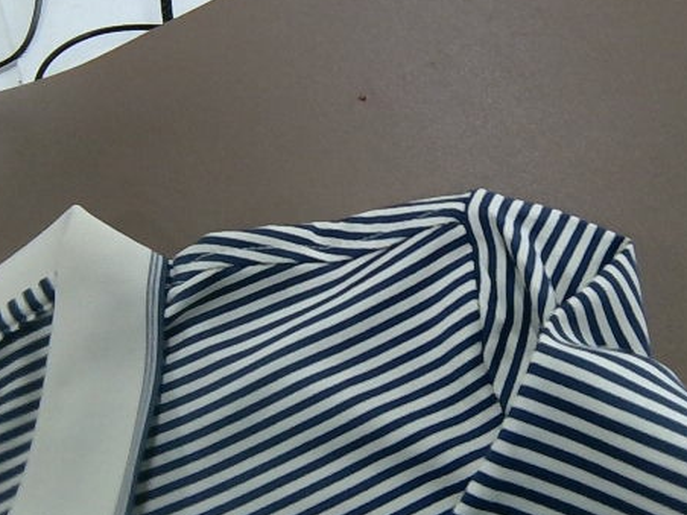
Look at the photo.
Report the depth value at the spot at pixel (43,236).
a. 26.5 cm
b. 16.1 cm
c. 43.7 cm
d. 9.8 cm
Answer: a.
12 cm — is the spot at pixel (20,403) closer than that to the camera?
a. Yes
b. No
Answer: b.
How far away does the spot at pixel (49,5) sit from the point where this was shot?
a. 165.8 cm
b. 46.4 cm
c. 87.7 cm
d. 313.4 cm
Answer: b.
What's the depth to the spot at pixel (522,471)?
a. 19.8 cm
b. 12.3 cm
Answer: a.
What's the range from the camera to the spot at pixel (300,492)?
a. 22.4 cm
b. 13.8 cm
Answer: a.
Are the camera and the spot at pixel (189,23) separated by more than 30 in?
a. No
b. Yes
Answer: a.
